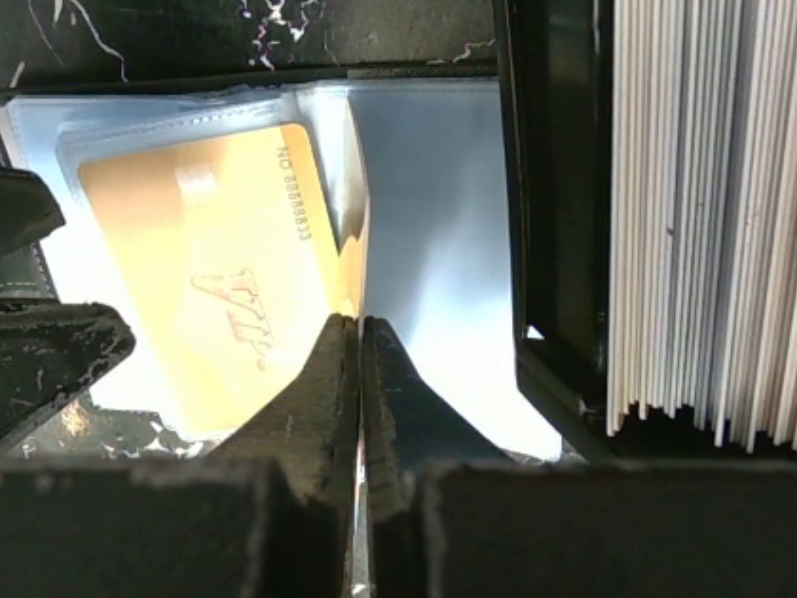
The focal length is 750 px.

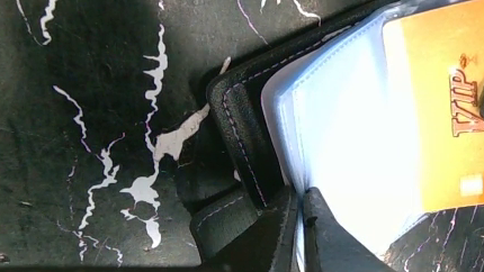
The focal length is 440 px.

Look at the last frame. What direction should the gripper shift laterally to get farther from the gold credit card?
left
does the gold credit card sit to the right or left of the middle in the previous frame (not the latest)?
left
